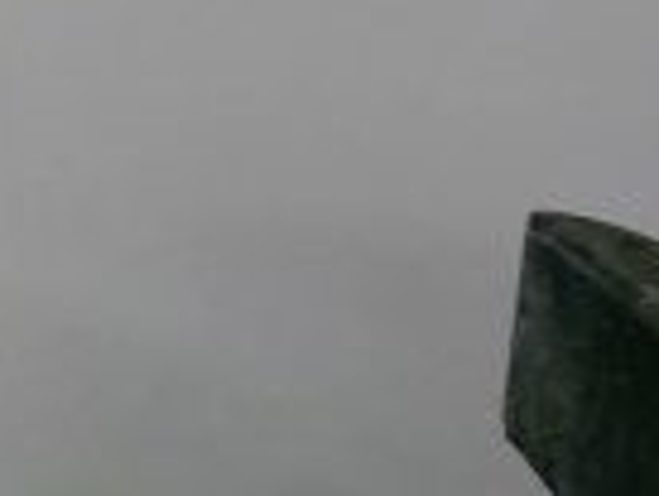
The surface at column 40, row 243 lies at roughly 158 millimetres from the camera.
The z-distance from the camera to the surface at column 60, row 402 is 140 millimetres.
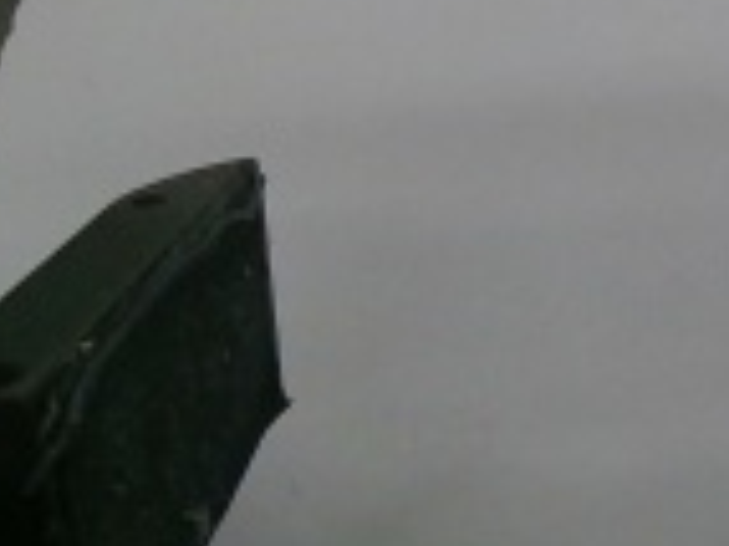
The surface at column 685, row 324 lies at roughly 157 millimetres from the camera.
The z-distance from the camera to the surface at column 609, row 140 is 178 millimetres.
